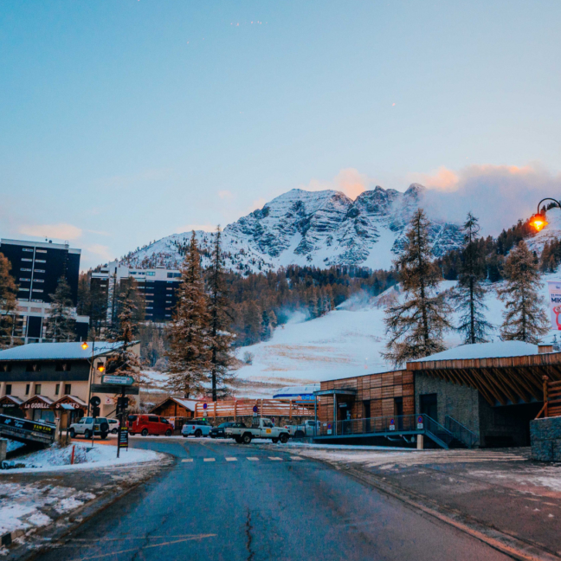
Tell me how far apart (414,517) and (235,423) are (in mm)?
32534

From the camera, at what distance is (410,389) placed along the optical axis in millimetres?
43309

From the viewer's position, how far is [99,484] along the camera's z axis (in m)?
16.6

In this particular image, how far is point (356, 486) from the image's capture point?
15892 mm

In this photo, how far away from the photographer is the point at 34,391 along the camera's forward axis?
7038 cm

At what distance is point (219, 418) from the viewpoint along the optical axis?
2241 inches

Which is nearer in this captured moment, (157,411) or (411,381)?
(411,381)

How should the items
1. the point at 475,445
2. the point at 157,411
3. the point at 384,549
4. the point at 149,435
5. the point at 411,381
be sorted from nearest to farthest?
the point at 384,549
the point at 475,445
the point at 411,381
the point at 149,435
the point at 157,411

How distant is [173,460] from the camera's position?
26.5m

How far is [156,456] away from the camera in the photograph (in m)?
28.4

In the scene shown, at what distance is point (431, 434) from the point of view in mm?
38893

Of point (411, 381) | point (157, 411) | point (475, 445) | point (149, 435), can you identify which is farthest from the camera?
point (157, 411)

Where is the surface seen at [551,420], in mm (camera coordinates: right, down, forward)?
(10026, 5183, 22671)

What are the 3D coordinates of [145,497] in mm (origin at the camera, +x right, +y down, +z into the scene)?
(-3194, 5144, 14437)

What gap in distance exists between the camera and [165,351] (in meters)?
62.8

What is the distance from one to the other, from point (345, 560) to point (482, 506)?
519cm

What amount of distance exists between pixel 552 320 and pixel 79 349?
57.4 m

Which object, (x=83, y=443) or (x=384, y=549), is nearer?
(x=384, y=549)

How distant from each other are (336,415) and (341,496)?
3562cm

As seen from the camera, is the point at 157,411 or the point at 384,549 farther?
the point at 157,411

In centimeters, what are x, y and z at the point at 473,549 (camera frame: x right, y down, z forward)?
(270, 377, 861)

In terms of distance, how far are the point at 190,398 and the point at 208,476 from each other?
4604 cm

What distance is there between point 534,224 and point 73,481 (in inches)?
702
